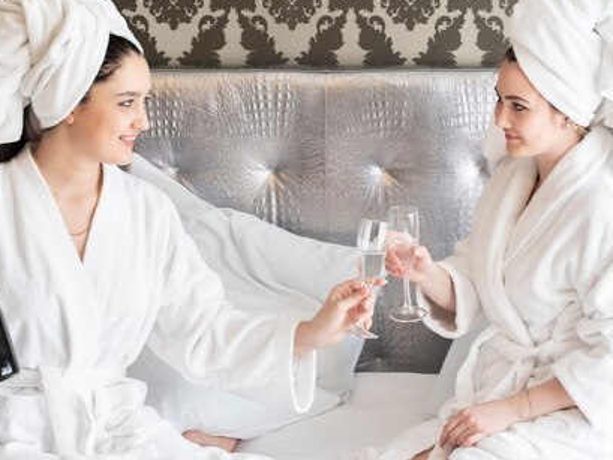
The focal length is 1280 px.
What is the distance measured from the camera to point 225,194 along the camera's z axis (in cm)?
335

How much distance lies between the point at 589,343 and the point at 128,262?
95 cm

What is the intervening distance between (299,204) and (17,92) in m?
1.04

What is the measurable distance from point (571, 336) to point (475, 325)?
0.52m

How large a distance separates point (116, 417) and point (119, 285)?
0.27 meters

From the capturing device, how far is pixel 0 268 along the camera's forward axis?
250 cm

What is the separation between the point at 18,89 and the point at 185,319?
593 millimetres

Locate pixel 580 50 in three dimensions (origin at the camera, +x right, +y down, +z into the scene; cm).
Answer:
(54, -36, 252)

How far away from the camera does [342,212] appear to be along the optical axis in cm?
335

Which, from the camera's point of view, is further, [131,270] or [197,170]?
[197,170]

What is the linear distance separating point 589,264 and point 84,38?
1083 mm

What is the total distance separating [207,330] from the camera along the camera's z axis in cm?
270

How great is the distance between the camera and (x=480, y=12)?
3.48 meters

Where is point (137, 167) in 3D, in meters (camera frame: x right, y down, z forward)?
(-0.43, -0.16, 3.25)

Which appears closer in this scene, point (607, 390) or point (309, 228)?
point (607, 390)

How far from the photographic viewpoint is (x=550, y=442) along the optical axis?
8.21 feet

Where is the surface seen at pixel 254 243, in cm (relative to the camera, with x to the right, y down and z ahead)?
(-13, 3, 321)

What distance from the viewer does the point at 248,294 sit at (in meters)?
3.15

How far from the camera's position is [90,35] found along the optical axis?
2.47m

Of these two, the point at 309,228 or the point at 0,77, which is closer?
the point at 0,77

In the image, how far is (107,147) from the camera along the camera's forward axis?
2.55m
